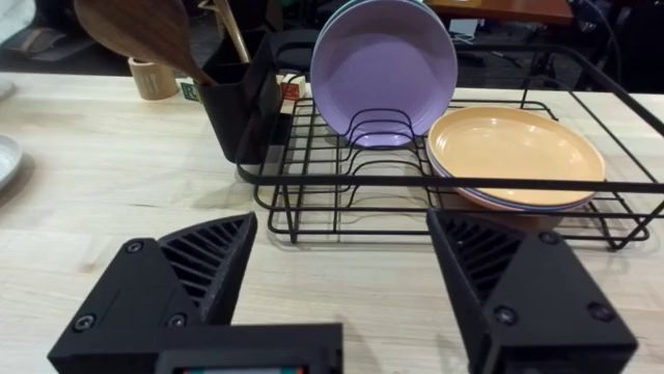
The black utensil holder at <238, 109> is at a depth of 37 cm.
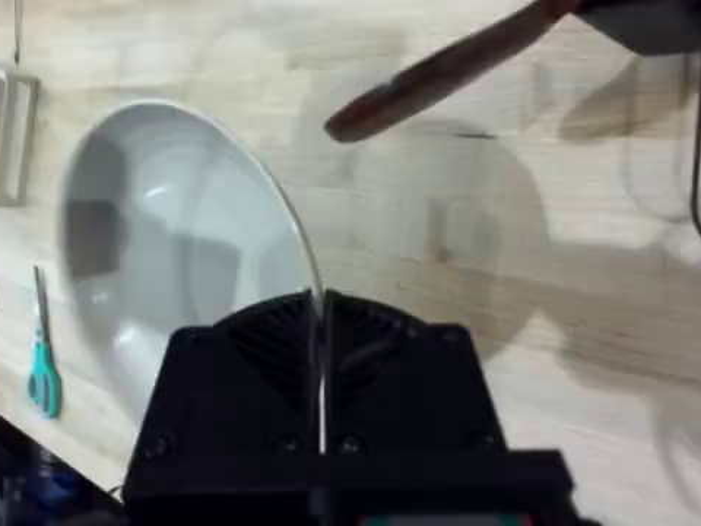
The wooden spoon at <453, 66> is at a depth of 14 cm.
